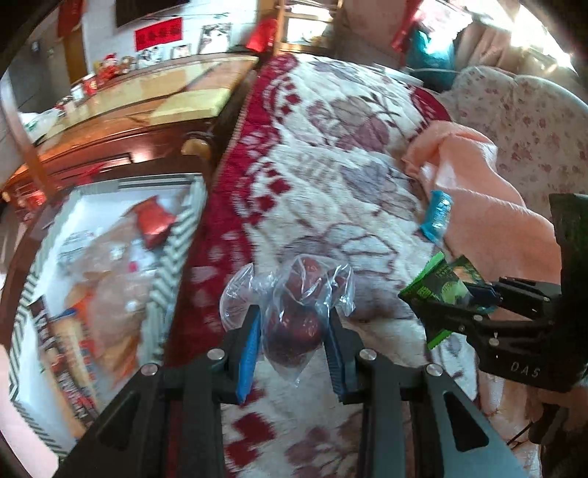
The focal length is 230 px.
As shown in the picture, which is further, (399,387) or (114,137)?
(114,137)

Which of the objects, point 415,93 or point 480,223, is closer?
point 480,223

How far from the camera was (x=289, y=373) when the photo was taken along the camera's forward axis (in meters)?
0.118

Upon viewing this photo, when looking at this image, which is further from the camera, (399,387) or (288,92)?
(288,92)

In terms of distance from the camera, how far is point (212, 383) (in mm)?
63

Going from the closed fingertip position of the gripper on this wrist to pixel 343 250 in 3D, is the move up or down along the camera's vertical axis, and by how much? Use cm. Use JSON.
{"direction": "up", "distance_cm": 3.8}

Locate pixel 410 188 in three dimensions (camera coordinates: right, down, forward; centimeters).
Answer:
(20.7, -11.4, 34.2)

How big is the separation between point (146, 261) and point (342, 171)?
0.282 metres

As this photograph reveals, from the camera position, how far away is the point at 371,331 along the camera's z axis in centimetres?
19.2

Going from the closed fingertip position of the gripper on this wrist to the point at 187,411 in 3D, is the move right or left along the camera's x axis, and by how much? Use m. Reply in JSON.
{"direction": "left", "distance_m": 0.030}

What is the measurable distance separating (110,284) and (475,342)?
0.846 ft

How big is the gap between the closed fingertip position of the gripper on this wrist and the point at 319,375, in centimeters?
8.1

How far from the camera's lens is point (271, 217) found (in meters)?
0.254

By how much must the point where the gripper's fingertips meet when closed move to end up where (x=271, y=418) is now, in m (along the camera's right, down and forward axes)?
(-0.016, 0.098, 0.017)

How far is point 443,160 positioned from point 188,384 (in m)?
0.452

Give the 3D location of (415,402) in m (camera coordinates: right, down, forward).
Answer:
(0.046, 0.055, 0.061)

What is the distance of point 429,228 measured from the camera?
27.2 cm

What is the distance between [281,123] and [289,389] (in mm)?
423

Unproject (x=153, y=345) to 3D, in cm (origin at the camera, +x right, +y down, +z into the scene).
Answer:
(-10.3, 6.8, 13.6)

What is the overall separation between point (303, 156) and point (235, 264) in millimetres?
208

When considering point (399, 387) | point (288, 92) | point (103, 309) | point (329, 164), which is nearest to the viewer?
point (399, 387)

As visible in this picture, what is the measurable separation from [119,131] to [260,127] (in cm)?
36.8

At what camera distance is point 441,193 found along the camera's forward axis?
0.270 metres

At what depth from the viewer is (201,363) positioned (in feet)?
0.232

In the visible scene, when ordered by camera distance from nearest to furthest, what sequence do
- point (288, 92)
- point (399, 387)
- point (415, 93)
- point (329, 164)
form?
point (399, 387) < point (329, 164) < point (288, 92) < point (415, 93)

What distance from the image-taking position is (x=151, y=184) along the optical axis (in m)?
0.224

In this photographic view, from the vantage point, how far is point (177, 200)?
9.31 inches
